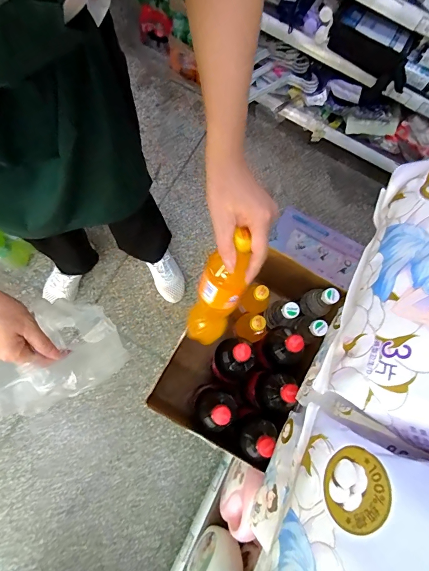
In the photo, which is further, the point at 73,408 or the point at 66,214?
the point at 73,408

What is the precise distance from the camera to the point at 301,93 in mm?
1269

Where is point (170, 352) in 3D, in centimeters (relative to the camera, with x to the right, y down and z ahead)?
(-14.6, 22.1, 117.1)

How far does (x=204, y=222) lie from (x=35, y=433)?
35.03 inches

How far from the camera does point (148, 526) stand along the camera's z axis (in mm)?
1061

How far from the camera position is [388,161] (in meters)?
1.27

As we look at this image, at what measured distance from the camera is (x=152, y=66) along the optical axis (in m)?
1.43

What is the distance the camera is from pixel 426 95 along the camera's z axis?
1.06m

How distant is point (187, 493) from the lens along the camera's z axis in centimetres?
109.1

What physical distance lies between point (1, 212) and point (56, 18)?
46.5 cm

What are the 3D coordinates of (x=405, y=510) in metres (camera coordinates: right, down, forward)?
(0.073, 0.086, 0.135)

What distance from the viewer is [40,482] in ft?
3.50

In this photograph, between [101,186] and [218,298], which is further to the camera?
[101,186]

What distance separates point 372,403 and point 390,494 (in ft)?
0.12

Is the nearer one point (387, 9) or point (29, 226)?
point (29, 226)

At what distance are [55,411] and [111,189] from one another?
795 millimetres

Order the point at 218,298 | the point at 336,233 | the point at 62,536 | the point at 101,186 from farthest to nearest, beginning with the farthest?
the point at 336,233 → the point at 62,536 → the point at 101,186 → the point at 218,298

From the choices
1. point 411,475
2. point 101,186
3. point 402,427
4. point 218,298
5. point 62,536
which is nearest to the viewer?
point 411,475

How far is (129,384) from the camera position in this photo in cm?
114.8

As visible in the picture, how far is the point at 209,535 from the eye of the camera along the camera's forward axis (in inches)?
35.17

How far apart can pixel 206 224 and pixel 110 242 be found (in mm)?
355

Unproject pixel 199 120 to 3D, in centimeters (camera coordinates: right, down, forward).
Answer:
(-6.6, -70.6, 149.3)

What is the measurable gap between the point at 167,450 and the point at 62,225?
30.64 inches
